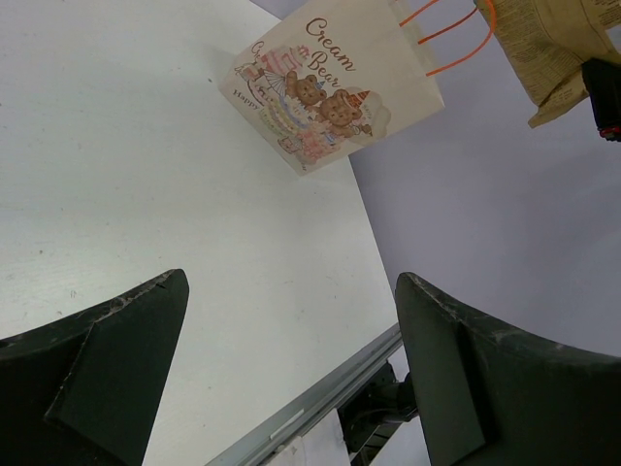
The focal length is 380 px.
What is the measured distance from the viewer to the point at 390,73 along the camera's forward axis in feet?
1.69

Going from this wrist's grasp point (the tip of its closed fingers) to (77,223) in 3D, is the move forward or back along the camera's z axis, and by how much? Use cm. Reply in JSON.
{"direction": "forward", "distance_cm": 21.1}

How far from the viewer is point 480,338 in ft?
0.26

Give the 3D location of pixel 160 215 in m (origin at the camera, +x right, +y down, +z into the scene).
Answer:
(-0.164, -0.025, 0.437)

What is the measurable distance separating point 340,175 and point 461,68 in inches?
13.20

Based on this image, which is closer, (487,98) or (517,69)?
(517,69)

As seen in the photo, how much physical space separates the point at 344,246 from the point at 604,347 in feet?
1.69

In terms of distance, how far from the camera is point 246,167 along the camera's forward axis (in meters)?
0.59

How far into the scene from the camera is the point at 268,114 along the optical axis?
1.973 feet

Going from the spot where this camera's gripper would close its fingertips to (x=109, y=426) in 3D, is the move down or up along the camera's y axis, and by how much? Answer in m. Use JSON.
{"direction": "down", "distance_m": 0.029}

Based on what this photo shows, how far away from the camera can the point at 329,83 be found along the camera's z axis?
1.782 ft

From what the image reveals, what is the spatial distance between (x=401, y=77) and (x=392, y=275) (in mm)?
510

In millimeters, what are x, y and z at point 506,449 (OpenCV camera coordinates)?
(39, 41, 72)

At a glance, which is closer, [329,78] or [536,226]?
[329,78]

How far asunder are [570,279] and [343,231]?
0.44 metres

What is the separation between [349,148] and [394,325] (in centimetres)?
41.1

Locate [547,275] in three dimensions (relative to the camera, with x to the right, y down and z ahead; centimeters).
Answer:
(47.8, 7.5, 73.8)

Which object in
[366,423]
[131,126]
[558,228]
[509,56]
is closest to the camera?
[131,126]

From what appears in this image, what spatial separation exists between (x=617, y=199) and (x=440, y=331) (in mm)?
773

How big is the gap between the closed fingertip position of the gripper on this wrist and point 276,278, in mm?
418

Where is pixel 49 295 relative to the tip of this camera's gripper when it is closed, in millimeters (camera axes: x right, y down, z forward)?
(-214, 34, 175)

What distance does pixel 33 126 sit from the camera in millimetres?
354

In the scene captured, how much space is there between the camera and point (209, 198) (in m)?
0.51

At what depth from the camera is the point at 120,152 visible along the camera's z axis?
419 millimetres

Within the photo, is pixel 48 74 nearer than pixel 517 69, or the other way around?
pixel 48 74

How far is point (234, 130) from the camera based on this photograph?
0.58 m

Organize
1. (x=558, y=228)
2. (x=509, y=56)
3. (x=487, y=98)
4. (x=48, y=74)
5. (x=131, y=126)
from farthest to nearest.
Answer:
(x=487, y=98), (x=558, y=228), (x=509, y=56), (x=131, y=126), (x=48, y=74)
